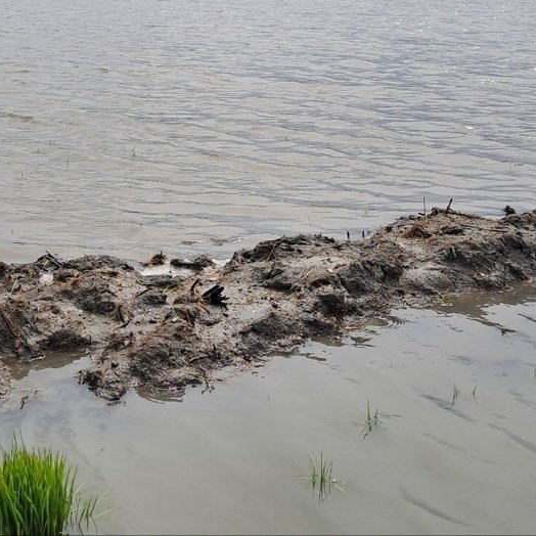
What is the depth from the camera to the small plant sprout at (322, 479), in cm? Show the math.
Edge pixels: (311, 456), (331, 494)
Actual span across the view ≈ 16.9 cm
Apparent span = sqrt((331 - 311)^2 + (494 - 456)^2) = 43 px
Focal length ≈ 920 px
Depth = focal length * actual span / apparent span = 920 * 16.9 / 43 = 361.6 cm
